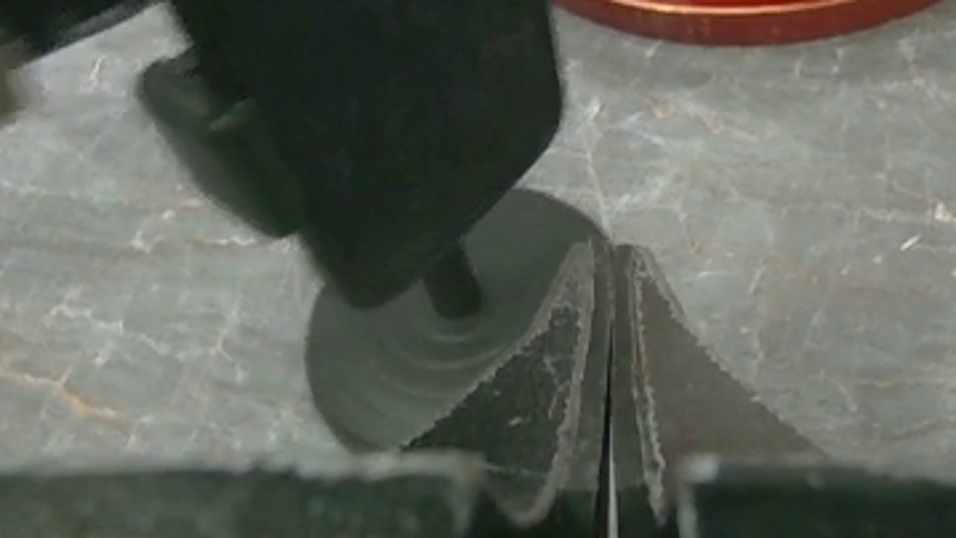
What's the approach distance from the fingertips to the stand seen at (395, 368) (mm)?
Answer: 84 millimetres
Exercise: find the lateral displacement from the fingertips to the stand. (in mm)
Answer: 76 millimetres to the left
